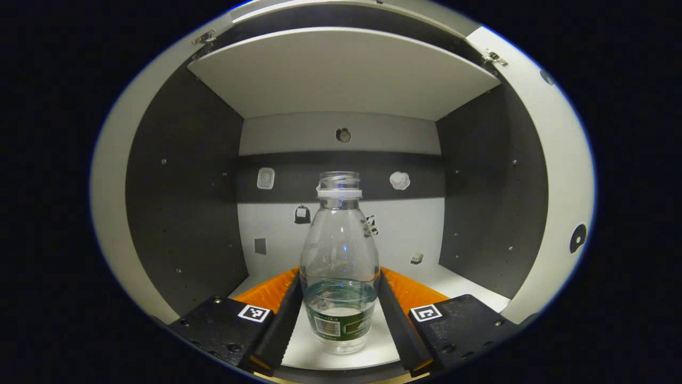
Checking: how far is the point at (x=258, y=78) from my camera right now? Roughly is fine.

It's roughly 19cm from the lens.

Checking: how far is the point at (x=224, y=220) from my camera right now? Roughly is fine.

It's roughly 27cm from the lens.

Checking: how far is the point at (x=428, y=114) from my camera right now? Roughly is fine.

It's roughly 34cm from the lens.

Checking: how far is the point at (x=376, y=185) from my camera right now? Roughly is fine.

It's roughly 35cm from the lens.

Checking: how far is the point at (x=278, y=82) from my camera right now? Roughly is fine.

It's roughly 22cm from the lens.

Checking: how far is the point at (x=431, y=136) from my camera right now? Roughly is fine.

It's roughly 37cm from the lens.

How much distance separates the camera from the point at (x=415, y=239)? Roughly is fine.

The depth is 37cm.

